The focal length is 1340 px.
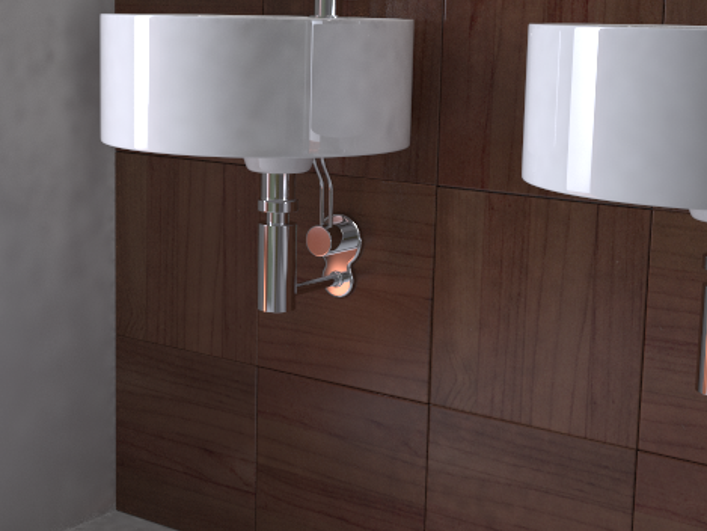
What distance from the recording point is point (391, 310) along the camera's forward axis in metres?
1.96

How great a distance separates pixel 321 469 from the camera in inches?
81.7

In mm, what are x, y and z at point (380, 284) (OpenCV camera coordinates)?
(39, 27, 1962)

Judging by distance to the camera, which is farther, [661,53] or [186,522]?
[186,522]

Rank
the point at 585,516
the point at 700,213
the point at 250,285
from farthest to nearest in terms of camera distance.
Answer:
the point at 250,285
the point at 585,516
the point at 700,213

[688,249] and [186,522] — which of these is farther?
[186,522]

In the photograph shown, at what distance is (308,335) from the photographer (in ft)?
6.73

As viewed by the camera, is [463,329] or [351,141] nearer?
[351,141]

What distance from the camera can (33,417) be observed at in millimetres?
2159

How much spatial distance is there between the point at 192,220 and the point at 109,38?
1.76 feet

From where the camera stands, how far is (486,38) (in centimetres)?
181

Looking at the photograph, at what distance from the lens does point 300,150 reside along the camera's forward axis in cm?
160

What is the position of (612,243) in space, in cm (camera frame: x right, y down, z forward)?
(34, -3, 175)

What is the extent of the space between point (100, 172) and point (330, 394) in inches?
21.6

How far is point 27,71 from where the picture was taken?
6.73ft

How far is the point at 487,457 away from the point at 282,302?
1.20 ft

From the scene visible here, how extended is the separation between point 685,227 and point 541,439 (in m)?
0.36

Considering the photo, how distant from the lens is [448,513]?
1.95 meters

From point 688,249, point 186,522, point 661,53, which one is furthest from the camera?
point 186,522

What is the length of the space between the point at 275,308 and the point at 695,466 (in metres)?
0.59

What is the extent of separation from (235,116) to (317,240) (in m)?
0.40

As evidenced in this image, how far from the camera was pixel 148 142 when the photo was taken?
1.63 metres

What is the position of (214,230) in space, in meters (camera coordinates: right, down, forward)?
(-0.22, -0.06, 2.13)
